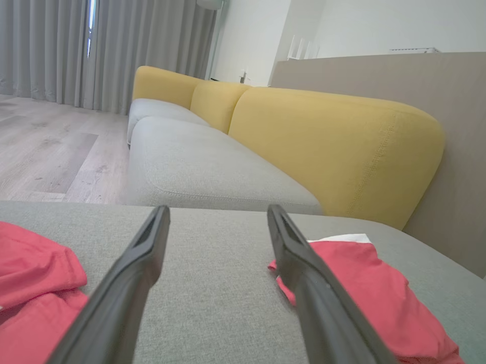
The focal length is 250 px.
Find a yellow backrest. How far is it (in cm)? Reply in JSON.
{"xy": [357, 145], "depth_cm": 74.5}
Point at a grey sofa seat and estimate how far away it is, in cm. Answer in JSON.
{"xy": [195, 171], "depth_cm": 69.0}
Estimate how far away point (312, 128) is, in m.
0.930
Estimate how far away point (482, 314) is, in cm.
33.6
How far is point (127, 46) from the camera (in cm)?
299.2
